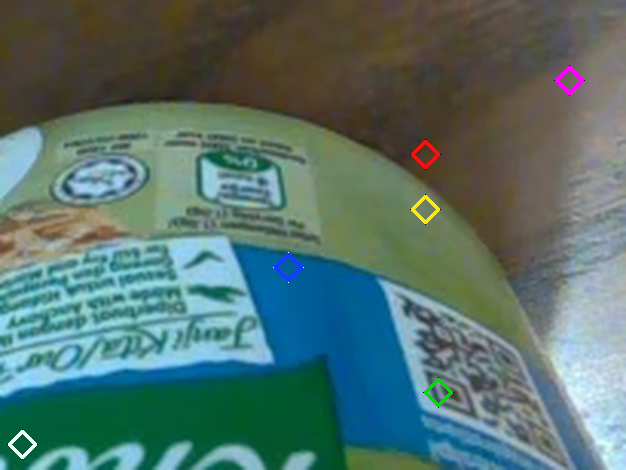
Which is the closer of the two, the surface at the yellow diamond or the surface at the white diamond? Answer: the surface at the white diamond
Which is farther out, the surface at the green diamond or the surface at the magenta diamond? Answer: the surface at the magenta diamond
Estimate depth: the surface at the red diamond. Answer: 9.0 cm
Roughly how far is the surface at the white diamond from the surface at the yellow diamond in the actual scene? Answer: 4.2 cm
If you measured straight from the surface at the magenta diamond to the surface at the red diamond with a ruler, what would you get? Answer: 1.3 cm
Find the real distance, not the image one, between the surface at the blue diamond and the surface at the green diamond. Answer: 1.3 cm
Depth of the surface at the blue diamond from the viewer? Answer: 6.8 cm
